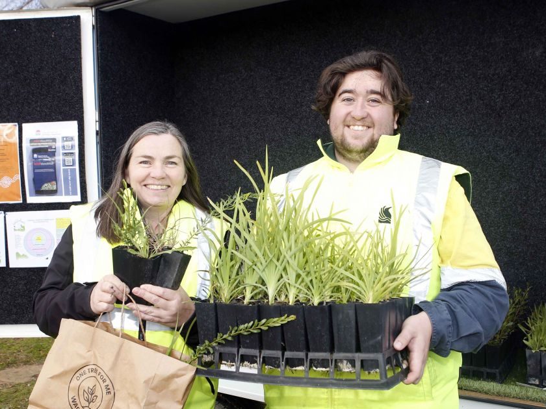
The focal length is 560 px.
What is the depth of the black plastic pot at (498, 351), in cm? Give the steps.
Endpoints: (506, 339), (506, 368)
Actual span ≈ 13.3 cm
Span in the image = 368 - 339 = 29 px
Distance = focal length × actual span / span in the image = 560 × 13.3 / 29 = 256.8 cm
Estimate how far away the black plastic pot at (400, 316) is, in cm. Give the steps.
Endpoints: (413, 299), (387, 334)
Actual span ≈ 8.6 cm
Span in the image = √((413 - 387)² + (334 - 299)²) = 44 px
Distance = focal length × actual span / span in the image = 560 × 8.6 / 44 = 109.5 cm
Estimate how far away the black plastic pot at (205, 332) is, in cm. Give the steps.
Endpoints: (204, 302), (208, 360)
Actual span ≈ 11.6 cm
Span in the image = √((208 - 204)² + (360 - 302)²) = 58 px
Distance = focal length × actual span / span in the image = 560 × 11.6 / 58 = 112.0 cm
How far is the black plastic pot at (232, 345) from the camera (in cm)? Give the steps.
Endpoints: (229, 303), (233, 362)
Actual span ≈ 11.5 cm
Span in the image = √((233 - 229)² + (362 - 303)²) = 59 px
Distance = focal length × actual span / span in the image = 560 × 11.5 / 59 = 109.2 cm
